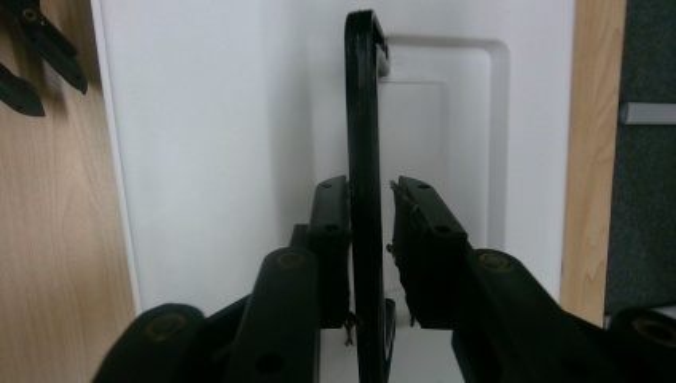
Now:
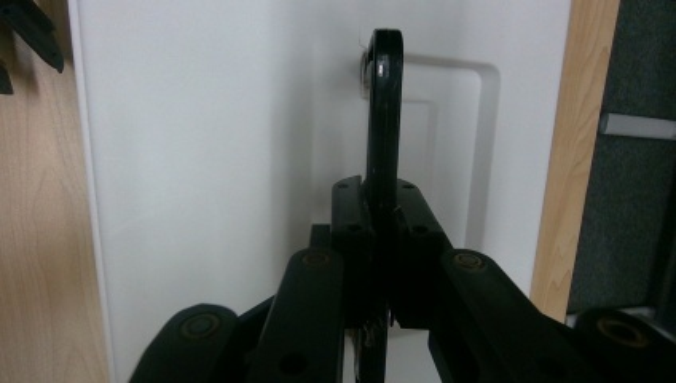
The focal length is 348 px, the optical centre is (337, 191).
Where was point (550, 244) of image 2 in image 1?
[579, 235]
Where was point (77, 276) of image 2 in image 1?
[106, 291]
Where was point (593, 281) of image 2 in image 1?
[630, 279]
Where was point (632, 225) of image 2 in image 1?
[666, 217]
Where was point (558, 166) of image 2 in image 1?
[580, 153]
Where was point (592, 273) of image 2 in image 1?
[628, 270]
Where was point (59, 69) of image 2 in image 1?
[83, 91]
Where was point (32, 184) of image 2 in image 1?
[61, 202]
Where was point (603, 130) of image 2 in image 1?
[624, 120]
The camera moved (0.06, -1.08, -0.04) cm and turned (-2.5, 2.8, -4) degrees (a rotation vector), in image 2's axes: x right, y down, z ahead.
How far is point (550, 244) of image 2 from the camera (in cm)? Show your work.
In image 1: (579, 235)
Lens distortion: small
With the camera's turn undone = (579, 235) rotated by (2.5, -2.8, 4) degrees = (550, 234)
Disparity in y = 234 - 244 = -10 px
Pixels from centre = 234 - 191 = 43 px
Depth = (focal length * move down - pixels from centre * move ahead) / disparity = (348 * (-1.08) - 43 * (-0.04)) / (-10) = (-375.84 - (-1.72)) / (-10) = -374.12 / (-10) = 37.4 cm
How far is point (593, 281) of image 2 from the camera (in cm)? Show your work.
In image 1: (630, 279)
Lens distortion: small
With the camera's turn undone = (630, 279) rotated by (2.5, -2.8, 4) degrees = (593, 279)
Disparity in y = 279 - 281 = -2 px, too small to triangulate
Depth by eye: about 129.3 cm
